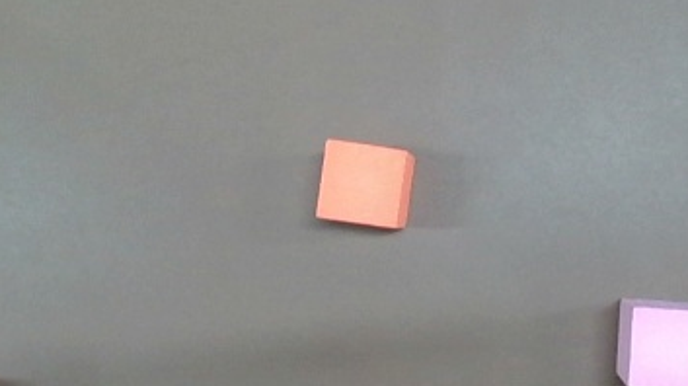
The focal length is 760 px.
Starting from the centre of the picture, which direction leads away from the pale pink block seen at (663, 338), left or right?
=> Left.
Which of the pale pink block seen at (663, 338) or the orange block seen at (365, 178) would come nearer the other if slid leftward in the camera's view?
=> The pale pink block.
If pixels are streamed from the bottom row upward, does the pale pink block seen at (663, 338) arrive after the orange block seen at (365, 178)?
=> No.
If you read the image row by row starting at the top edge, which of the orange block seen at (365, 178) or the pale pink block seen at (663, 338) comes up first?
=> The orange block.
